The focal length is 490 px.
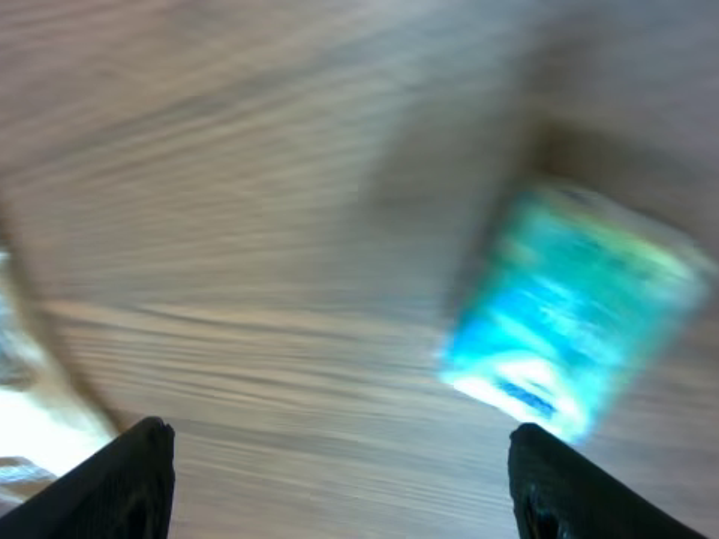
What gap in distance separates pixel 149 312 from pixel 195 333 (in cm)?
2.6

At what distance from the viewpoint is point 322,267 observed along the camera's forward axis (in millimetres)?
194

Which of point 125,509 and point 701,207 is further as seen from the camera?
point 701,207

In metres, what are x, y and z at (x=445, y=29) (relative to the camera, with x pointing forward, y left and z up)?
(0.144, -0.026, 0.072)

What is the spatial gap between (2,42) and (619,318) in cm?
25.3

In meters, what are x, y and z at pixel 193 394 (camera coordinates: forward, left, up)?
(0.252, 0.087, -0.065)

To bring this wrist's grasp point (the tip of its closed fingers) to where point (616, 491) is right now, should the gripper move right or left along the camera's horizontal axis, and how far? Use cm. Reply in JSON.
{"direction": "right", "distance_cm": 3.6}

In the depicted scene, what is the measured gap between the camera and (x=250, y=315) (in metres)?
0.217

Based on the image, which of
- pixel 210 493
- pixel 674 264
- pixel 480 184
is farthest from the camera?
pixel 210 493

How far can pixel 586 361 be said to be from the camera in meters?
0.149

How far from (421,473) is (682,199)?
0.158 meters

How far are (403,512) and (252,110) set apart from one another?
0.660ft

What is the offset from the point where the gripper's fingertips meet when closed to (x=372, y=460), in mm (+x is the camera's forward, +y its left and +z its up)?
(138, -7, -57)

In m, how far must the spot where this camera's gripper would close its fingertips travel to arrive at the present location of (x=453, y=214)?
0.097

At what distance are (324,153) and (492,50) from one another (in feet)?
0.211

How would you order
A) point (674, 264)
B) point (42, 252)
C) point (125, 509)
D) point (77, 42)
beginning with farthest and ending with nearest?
point (42, 252), point (77, 42), point (674, 264), point (125, 509)

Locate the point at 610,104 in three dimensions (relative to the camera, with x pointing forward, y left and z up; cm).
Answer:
(14.0, -7.2, 4.8)

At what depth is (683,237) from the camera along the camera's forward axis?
0.149 metres

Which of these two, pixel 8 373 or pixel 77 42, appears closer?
pixel 77 42

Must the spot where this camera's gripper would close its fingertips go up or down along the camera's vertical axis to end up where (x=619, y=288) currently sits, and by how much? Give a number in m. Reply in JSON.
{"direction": "up", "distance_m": 0.029}

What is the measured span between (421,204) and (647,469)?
0.447 feet

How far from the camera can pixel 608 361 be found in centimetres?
14.8

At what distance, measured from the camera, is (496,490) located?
21.7 centimetres

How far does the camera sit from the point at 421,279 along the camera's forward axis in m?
0.183

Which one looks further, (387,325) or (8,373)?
(8,373)

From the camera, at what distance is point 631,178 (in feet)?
0.481

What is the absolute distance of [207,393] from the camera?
0.248m
